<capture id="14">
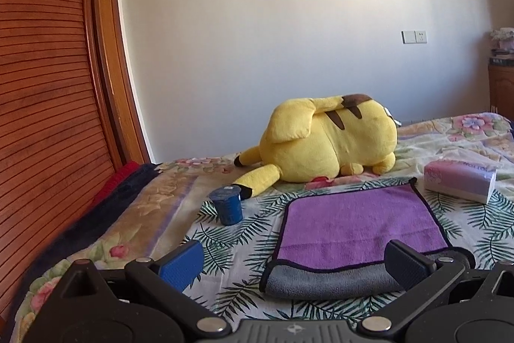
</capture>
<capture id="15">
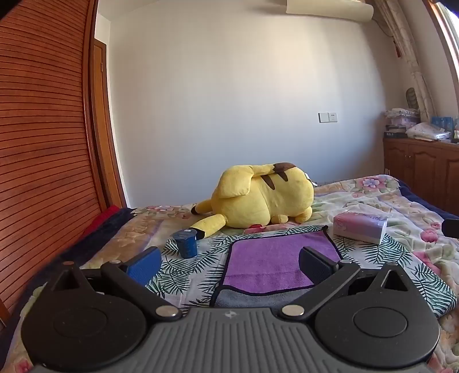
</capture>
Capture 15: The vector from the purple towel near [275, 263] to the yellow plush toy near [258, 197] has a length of 12.2 inches.
